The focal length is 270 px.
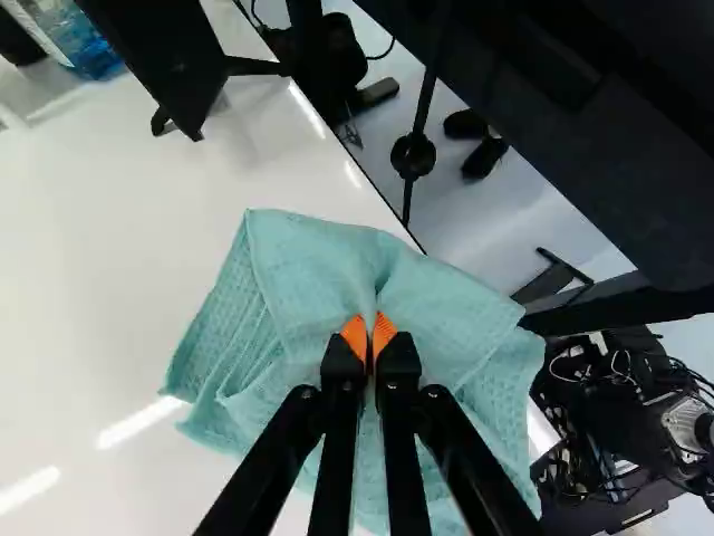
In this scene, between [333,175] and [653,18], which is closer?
[653,18]

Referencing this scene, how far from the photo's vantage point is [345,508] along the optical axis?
82mm

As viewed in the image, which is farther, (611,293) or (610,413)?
(610,413)

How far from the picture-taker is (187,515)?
0.598 feet

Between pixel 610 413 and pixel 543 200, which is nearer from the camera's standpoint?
pixel 610 413

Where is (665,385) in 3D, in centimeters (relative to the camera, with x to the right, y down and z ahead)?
(84.3, 30.3, 72.6)

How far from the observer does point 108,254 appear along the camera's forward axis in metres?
0.23

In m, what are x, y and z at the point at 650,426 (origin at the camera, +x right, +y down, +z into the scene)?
(0.627, 0.326, 0.568)

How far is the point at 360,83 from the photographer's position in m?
1.27

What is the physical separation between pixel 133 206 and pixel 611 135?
1.297ft

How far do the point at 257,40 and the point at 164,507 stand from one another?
0.45 meters

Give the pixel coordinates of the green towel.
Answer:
(301,268)

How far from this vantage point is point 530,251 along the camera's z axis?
106.2 cm

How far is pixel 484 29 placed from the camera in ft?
0.68

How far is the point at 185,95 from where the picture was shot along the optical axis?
0.634 feet

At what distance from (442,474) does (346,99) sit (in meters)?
1.38

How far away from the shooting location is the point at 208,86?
208 mm

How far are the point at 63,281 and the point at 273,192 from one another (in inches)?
7.90
